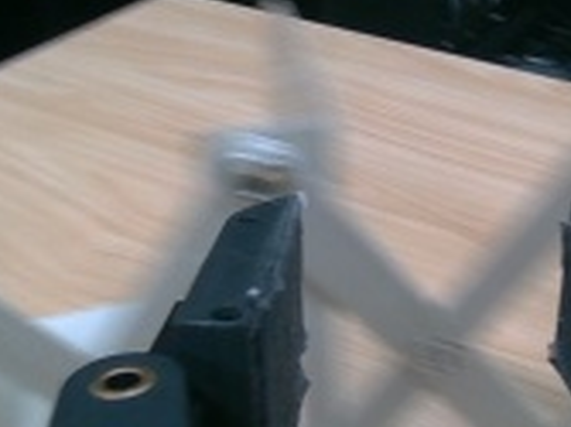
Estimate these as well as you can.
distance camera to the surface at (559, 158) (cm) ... 39.5
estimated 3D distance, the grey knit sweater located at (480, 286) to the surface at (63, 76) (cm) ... Grey knit sweater not found
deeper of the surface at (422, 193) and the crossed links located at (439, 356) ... surface at (422, 193)
